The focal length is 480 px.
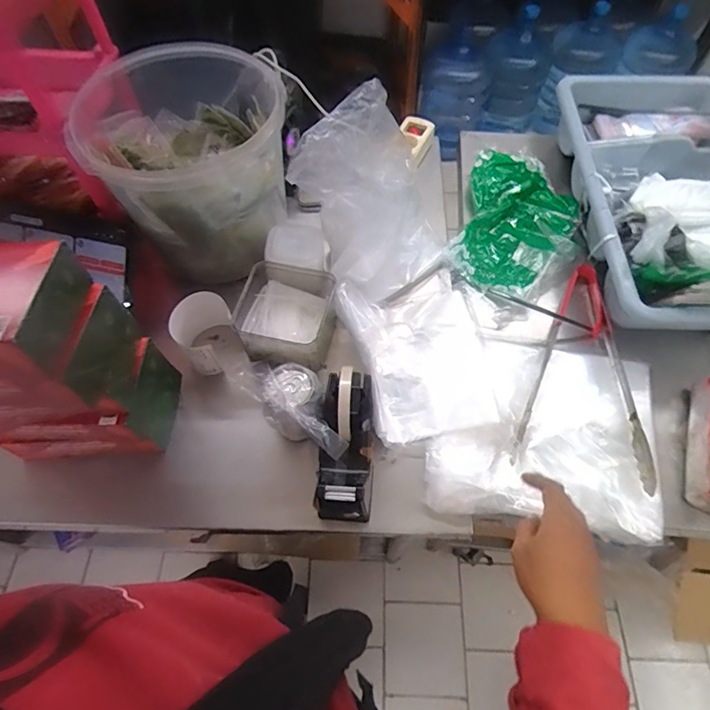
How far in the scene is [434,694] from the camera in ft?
3.99

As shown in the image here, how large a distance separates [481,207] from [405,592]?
1046 mm

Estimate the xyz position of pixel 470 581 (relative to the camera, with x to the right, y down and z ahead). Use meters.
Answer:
(0.322, 0.630, 1.330)

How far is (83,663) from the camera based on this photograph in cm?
24.2

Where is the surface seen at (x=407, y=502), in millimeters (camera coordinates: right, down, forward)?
(63, 178, 578)

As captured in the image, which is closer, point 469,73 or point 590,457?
point 590,457

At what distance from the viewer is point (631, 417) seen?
0.61m

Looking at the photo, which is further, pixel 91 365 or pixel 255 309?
pixel 255 309

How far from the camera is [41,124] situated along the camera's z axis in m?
0.70

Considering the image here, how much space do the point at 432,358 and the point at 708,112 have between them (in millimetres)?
687

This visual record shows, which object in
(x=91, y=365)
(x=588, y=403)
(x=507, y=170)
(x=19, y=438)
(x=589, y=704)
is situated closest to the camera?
(x=589, y=704)

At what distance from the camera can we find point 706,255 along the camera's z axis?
57.1 centimetres

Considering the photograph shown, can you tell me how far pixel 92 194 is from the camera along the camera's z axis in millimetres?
806

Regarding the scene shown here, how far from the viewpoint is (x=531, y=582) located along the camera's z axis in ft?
1.24

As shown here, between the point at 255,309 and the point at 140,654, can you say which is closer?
the point at 140,654

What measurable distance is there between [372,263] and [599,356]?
34.2 cm

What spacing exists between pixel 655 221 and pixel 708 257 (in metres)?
0.11

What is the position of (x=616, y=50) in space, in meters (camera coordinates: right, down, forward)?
(1.153, -1.340, 2.104)

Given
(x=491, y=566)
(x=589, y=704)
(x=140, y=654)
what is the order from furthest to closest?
(x=491, y=566)
(x=589, y=704)
(x=140, y=654)

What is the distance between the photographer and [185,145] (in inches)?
28.33

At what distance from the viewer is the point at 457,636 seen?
1278mm

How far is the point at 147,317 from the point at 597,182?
73.2 centimetres

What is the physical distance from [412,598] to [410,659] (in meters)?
0.14
